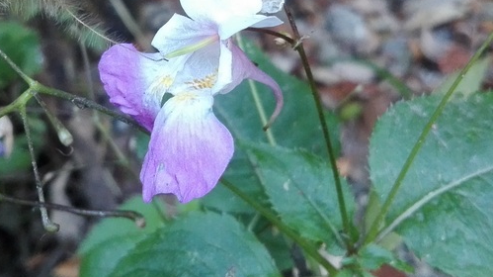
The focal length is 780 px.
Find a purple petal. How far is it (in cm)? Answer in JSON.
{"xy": [187, 149], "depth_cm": 10.1}
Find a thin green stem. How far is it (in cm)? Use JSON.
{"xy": [324, 134], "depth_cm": 11.0}
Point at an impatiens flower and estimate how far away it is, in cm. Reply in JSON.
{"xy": [193, 76], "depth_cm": 10.8}
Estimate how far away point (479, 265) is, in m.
0.115
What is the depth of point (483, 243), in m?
0.116
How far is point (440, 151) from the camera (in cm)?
12.4
